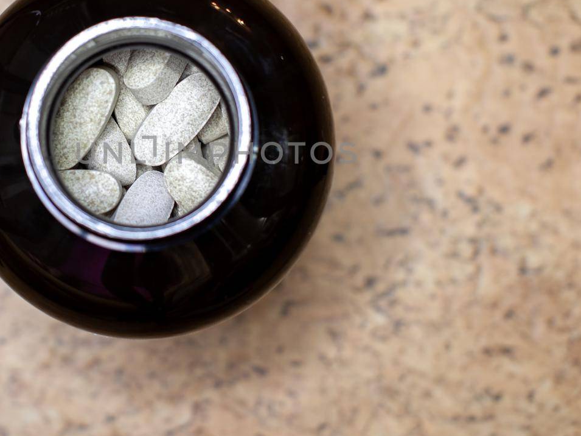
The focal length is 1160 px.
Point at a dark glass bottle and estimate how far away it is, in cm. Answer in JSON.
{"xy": [184, 246], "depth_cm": 19.4}
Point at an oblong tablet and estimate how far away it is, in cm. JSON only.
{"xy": [82, 116], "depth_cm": 20.1}
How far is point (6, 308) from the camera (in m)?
0.256
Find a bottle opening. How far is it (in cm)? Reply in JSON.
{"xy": [136, 131], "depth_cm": 20.6}
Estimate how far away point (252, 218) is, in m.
0.198
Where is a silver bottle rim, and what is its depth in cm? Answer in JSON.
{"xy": [72, 67], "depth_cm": 19.2}
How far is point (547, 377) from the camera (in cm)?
25.9
